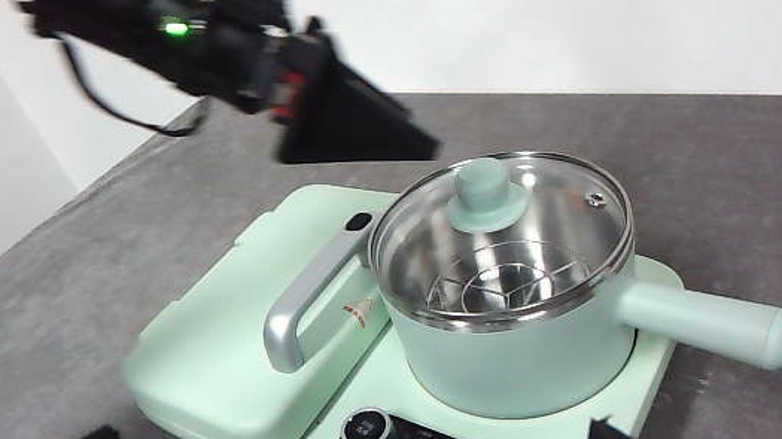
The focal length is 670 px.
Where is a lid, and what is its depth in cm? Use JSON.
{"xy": [501, 241], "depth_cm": 40.6}
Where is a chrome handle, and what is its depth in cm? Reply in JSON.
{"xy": [279, 332], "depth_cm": 43.7}
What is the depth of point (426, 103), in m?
0.87
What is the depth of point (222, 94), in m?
0.35
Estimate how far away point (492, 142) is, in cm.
75.6
